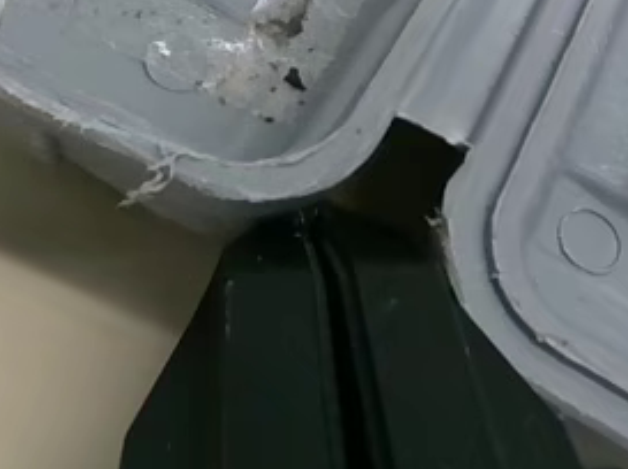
Compute the depth of the spot at pixel 369,93 in camera coordinates.
Roughly 8.9 cm from the viewpoint.
How far from the camera would you say the spot at pixel 254,387 is?
It's about 6.8 cm away.
Estimate the distance from the camera to the spot at pixel 302,260.
It's about 8.4 cm away.
What's the distance to the spot at pixel 624,109 from the camera position?
Its depth is about 11.1 cm.
What is the distance between the spot at pixel 624,109 and the spot at pixel 410,401, measured point to point?
5.9 cm
I need the actual distance from the spot at pixel 233,191 to the spot at pixel 369,93, not the on-screen one.
Somewhere around 1.9 cm.
